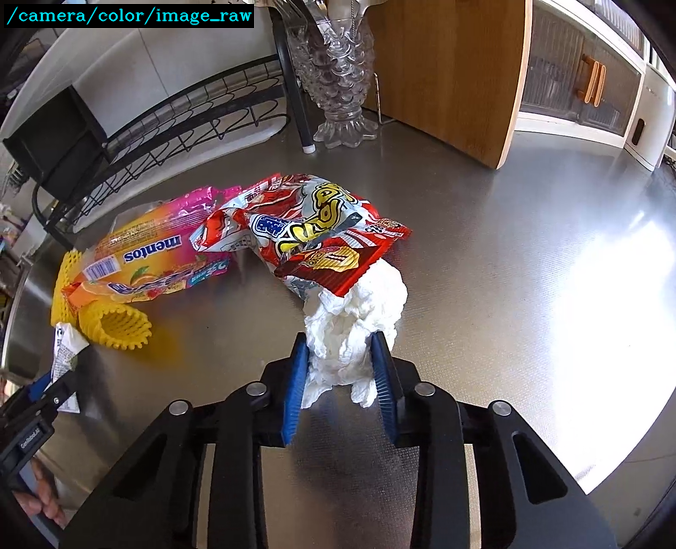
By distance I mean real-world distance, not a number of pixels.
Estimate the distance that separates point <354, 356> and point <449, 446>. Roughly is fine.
About 6 cm
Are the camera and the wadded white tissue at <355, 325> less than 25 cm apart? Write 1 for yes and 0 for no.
1
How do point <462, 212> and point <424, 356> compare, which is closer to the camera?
Point <424, 356>
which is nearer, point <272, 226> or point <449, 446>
Point <449, 446>
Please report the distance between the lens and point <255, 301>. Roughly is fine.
About 15 cm
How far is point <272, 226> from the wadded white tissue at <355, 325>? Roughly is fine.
About 6 cm
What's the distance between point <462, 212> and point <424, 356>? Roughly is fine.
About 11 cm
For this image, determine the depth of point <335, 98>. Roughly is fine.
About 19 cm
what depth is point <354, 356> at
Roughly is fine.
About 11 cm
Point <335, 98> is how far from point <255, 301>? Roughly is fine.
About 18 cm
